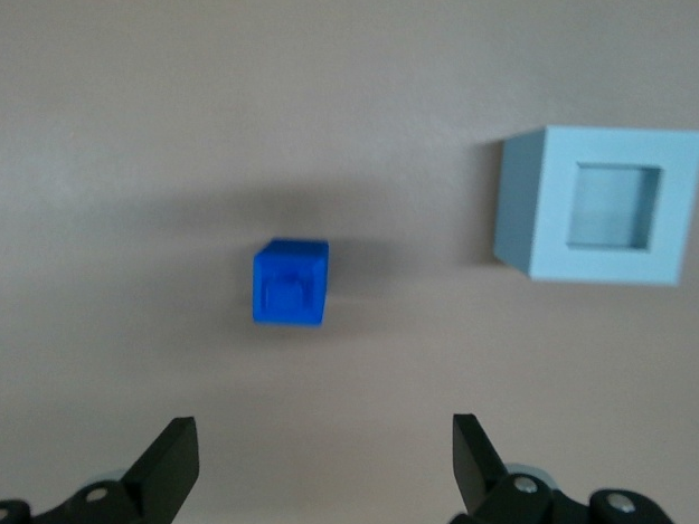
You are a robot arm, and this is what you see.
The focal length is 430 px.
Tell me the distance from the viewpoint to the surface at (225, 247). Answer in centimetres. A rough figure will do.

35cm

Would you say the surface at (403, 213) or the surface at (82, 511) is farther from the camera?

the surface at (403, 213)

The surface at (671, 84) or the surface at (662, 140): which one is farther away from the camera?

the surface at (671, 84)

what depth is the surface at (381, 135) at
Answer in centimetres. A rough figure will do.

33cm

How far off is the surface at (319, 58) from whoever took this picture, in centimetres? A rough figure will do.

32cm

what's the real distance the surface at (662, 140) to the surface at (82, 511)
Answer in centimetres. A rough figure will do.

31cm

